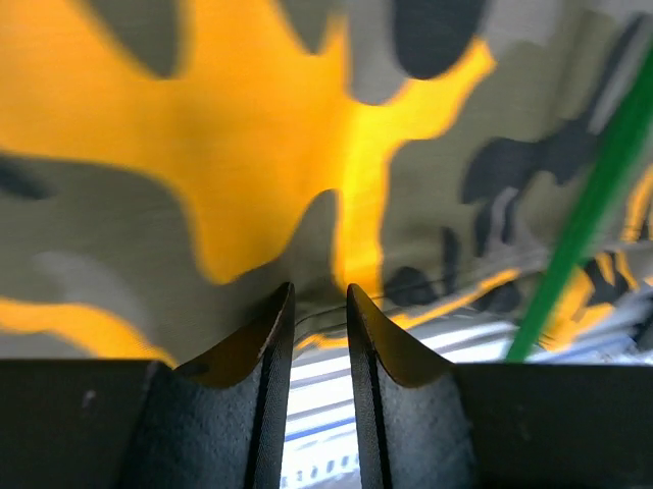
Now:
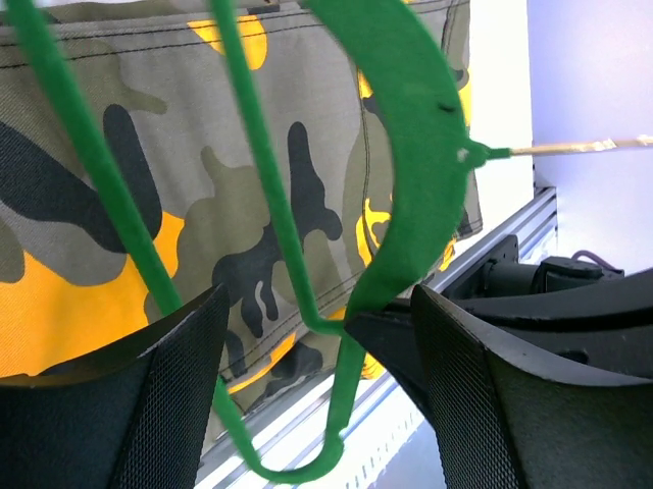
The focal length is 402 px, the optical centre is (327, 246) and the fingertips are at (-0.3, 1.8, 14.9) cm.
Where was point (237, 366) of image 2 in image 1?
[449, 281]
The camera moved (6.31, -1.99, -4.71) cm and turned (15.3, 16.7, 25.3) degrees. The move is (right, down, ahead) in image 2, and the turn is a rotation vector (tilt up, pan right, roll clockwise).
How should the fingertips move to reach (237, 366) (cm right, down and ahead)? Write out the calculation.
Match in image 1: (449, 281)
Lens distortion: small
With the camera's turn undone = (449, 281) rotated by (-15.3, -16.7, -25.3) degrees = (361, 356)
Shift in x = 361 − 237 = 124 px
Pixels from centre = 361 − 327 = 34 px
Depth = (focal length × move right − pixels from centre × move ahead) ÷ shift = (402 × 6.31 − 34 × (-4.71)) ÷ 124 = (2536.62 − (-160.14)) ÷ 124 = 2696.76 ÷ 124 = 21.7 cm
Right of the camera = (x − centre x) × depth ÷ focal length = (237 − 327) × 21.7 ÷ 402 = -4.9 cm
Down from the camera = (y − centre y) × depth ÷ focal length = (366 − 246) × 21.7 ÷ 402 = 6.5 cm
From the fingertips = (right, down, depth) − fingertips = (-4.9, 6.5, 21.7) − (-0.3, 1.8, 14.9) = (-4.6, 4.7, 6.8) cm
Between the fingers? no
